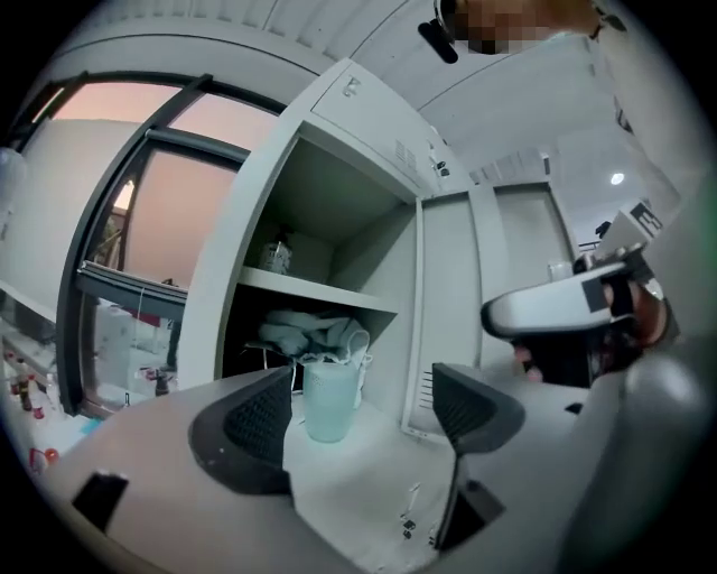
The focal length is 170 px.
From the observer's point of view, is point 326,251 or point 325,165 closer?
point 325,165

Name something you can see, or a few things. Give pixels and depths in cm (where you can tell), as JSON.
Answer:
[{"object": "cup", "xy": [331, 399]}, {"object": "locker", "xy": [252, 212], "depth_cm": 13.3}]

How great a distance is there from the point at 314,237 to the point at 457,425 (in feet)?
1.970

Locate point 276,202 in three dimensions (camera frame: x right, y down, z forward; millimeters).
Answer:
(-215, -214, 380)

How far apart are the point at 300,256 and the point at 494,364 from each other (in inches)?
22.51

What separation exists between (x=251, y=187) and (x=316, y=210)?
289 mm

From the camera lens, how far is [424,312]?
0.855ft

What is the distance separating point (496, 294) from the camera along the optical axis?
0.199 meters

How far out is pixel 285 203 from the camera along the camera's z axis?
383 millimetres

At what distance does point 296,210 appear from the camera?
0.411m

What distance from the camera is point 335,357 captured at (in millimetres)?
335

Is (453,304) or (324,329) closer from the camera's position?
(453,304)

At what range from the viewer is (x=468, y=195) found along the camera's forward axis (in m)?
0.253

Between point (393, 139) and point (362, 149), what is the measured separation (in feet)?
0.425

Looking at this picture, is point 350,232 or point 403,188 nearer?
point 403,188

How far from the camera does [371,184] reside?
299mm

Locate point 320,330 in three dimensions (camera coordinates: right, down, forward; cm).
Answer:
(-9.2, 10.2, 37.8)

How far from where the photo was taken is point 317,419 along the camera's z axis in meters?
0.182
